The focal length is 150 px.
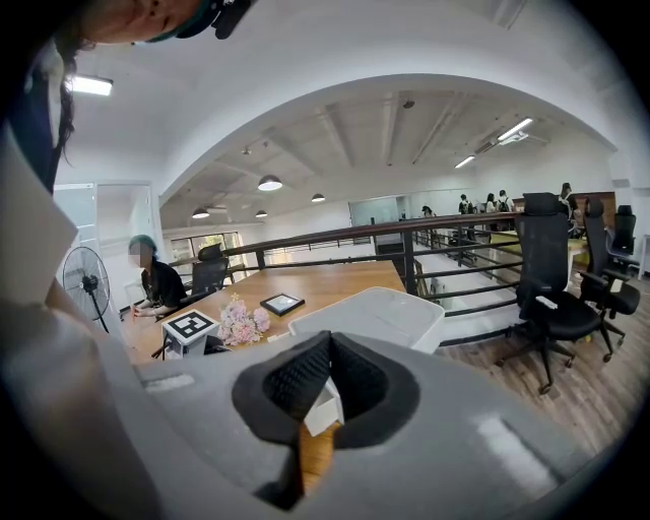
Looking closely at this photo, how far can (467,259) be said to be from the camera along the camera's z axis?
2.069m

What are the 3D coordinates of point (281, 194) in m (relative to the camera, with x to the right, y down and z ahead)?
(-1.654, -2.245, 5.187)

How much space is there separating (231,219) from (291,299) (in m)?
5.789

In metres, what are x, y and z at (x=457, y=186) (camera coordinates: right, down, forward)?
(4.180, -2.269, 3.814)

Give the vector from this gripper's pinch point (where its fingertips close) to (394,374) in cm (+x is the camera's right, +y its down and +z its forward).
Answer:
(3.6, -0.1, -5.2)

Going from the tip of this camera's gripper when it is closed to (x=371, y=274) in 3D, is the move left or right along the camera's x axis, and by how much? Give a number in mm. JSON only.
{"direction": "right", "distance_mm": 224}

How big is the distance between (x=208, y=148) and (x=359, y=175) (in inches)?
175.71

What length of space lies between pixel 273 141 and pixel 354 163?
2718 millimetres

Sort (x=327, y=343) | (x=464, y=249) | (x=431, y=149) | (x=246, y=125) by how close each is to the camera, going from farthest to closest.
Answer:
(x=431, y=149), (x=246, y=125), (x=464, y=249), (x=327, y=343)

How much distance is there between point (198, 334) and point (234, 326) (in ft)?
0.690

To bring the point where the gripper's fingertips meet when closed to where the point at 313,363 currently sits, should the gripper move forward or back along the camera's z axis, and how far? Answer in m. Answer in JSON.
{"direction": "back", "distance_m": 0.029}

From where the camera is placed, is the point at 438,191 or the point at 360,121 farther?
the point at 438,191

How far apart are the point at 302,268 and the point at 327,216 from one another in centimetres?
462.7

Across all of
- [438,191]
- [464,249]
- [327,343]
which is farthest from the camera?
[438,191]

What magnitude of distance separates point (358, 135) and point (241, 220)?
4.751 metres

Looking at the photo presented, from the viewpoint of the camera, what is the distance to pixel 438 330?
23.2cm

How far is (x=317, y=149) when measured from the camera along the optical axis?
3.623 meters

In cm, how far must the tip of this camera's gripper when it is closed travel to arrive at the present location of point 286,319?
39.0

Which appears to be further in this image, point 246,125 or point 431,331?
point 246,125

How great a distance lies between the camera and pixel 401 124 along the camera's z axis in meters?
2.714

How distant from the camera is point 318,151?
371.3 centimetres

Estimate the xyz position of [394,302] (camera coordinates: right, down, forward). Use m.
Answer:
(0.146, 0.099, 0.313)

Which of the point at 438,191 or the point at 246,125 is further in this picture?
the point at 438,191

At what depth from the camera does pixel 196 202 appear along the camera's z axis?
13.715 feet

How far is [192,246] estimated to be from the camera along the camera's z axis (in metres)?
4.826

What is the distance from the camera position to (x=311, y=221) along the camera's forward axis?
5.525 metres

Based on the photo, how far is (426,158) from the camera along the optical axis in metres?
3.984
